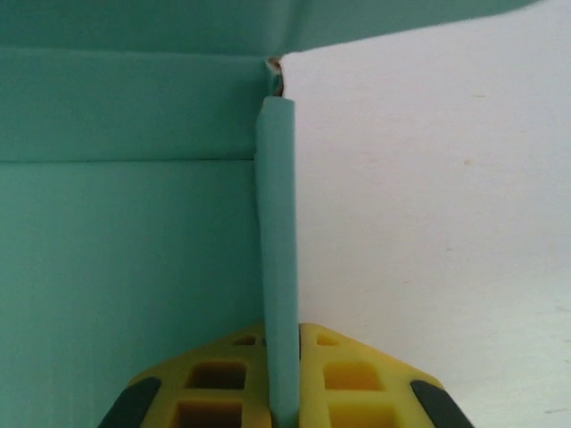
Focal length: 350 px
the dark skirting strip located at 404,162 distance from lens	not found
